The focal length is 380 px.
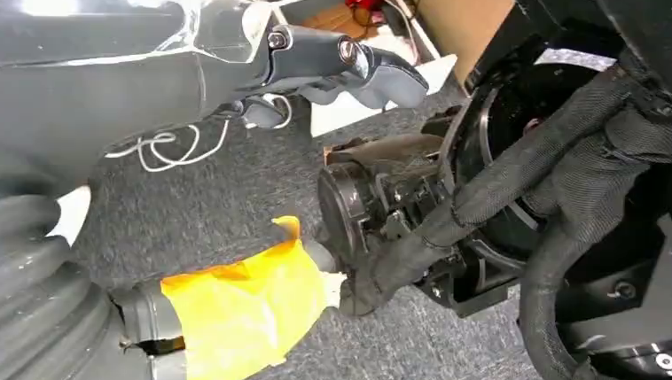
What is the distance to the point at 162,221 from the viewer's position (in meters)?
0.907

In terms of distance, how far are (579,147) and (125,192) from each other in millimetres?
984

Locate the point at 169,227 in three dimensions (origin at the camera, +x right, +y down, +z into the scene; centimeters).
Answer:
(-40.1, 9.0, 90.5)

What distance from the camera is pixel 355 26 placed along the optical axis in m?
1.019

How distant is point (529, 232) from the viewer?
0.635 feet

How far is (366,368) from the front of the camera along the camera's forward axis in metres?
0.857

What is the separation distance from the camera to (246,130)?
1015 mm

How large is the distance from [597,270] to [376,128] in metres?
0.896

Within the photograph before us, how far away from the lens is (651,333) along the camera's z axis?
153mm

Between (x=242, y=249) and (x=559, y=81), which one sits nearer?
(x=559, y=81)

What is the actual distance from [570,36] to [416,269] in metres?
0.145

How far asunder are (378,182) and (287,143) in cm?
66.8

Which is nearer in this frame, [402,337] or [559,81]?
[559,81]

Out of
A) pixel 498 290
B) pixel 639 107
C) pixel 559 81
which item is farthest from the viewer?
pixel 498 290

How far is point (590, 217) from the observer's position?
0.143 metres

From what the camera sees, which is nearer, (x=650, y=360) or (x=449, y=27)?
(x=650, y=360)

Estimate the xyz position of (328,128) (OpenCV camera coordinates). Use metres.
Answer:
(-0.021, -0.166, 1.034)

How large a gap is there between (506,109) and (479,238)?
0.074 meters

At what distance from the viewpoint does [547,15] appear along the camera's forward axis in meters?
0.167

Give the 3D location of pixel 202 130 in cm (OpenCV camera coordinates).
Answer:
(-35.2, -15.7, 99.6)

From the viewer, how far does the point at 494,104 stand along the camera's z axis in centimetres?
20.8

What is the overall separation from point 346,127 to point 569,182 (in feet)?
3.031

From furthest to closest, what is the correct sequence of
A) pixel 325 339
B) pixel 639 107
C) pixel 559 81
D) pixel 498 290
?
pixel 325 339 → pixel 498 290 → pixel 559 81 → pixel 639 107
